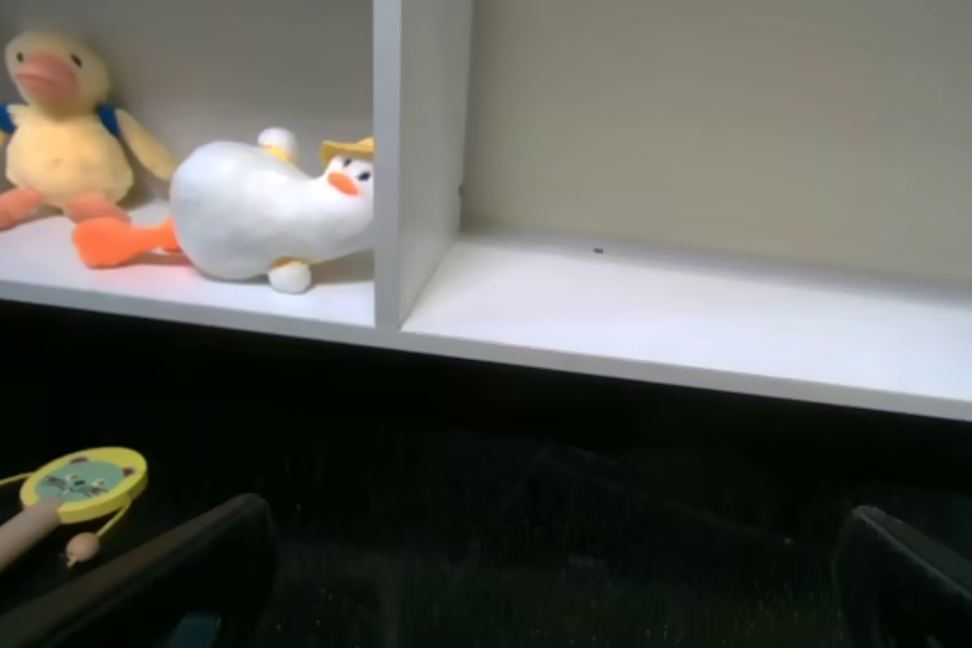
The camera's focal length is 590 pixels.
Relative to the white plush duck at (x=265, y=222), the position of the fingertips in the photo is lower.
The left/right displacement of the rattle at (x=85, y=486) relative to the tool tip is 25.1 cm to the left.
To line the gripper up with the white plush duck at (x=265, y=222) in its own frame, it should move 16.4 cm to the left and 2.7 cm down.
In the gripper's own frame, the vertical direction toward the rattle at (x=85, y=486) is down.
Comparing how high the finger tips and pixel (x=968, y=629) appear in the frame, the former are higher.
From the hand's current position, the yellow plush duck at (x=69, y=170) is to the left.
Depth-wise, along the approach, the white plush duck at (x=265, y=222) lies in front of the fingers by 23.4 cm.
